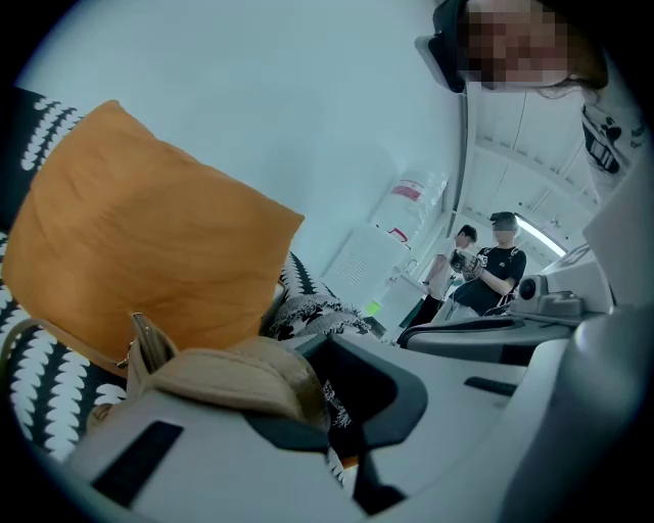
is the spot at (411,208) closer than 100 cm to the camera yes
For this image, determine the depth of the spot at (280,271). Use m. approximately 0.282 m
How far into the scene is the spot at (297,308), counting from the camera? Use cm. approximately 29.2 cm
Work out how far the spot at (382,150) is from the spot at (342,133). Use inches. approximately 12.1 in
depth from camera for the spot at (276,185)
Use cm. approximately 50.3 cm
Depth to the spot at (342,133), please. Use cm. approximately 52.9 cm
